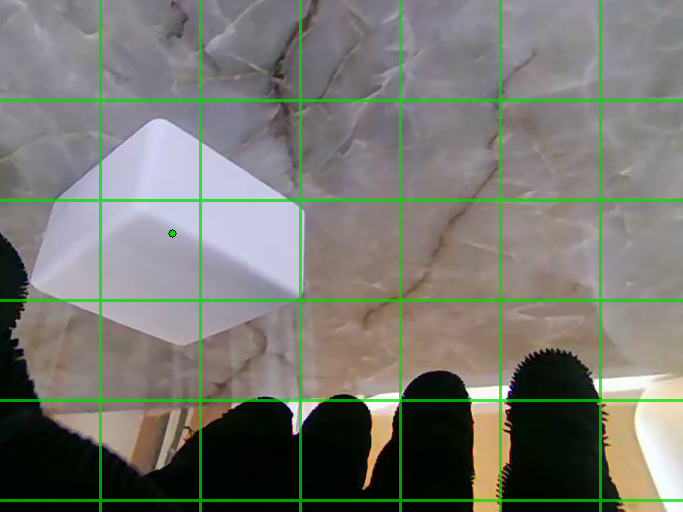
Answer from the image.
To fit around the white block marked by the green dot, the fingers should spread 76 mm.
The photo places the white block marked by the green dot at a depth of 143 mm.
